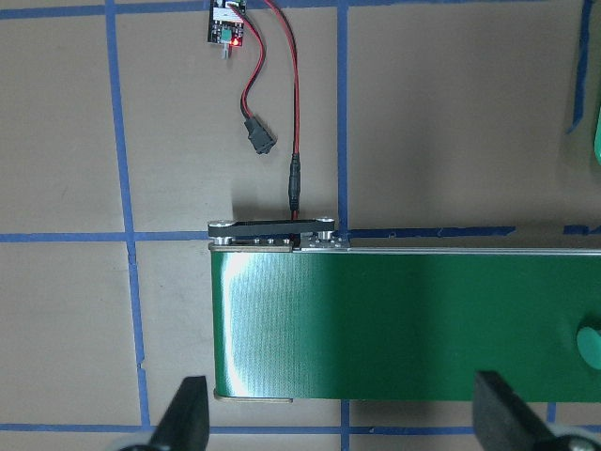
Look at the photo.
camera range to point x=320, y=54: 44.8 cm
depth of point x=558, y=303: 40.9 cm
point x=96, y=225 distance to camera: 48.6 cm
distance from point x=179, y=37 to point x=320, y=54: 14.6 cm
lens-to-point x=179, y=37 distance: 44.9 cm
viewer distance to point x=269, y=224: 42.0 cm
